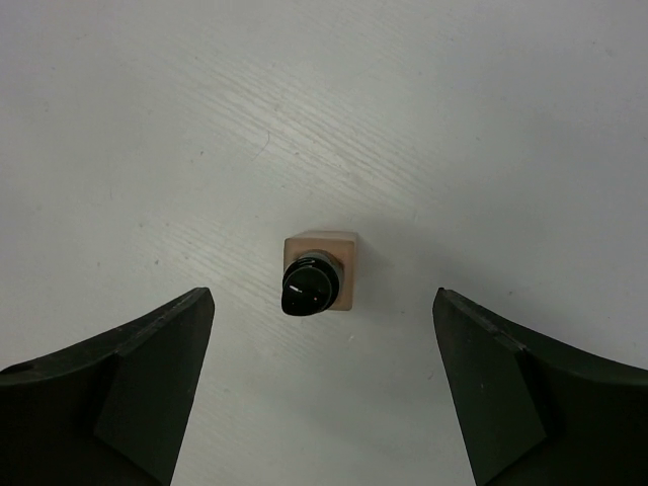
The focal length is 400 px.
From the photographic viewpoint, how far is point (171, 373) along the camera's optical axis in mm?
111

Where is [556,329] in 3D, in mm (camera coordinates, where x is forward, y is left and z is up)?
(228, -136, -51)

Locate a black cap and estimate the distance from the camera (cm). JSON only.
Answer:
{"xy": [320, 273], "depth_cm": 14.4}

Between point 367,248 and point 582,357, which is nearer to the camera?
point 582,357

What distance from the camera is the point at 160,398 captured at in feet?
0.339

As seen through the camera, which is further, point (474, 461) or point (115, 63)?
point (115, 63)

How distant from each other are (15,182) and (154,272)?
108mm

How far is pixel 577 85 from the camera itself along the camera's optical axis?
0.216 meters

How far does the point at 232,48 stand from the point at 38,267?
0.614 feet

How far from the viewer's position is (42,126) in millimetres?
248

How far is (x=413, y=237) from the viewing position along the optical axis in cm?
23.2

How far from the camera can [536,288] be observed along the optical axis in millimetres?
227

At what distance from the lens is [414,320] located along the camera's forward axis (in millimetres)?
236

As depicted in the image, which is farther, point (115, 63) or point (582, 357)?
point (115, 63)

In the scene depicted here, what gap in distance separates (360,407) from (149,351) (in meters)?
0.177

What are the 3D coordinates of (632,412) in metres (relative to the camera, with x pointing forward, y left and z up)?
(0.052, -0.041, -0.023)

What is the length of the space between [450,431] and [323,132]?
19.4cm

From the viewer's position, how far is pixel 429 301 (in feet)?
0.767
